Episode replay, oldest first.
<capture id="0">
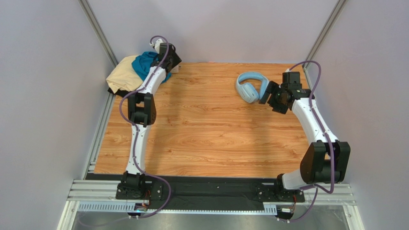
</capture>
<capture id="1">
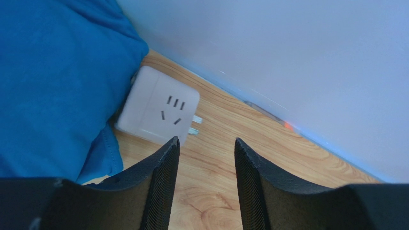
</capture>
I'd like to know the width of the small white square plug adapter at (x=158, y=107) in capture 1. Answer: About 0.07 meters
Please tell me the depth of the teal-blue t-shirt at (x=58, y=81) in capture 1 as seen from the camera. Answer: About 0.14 meters
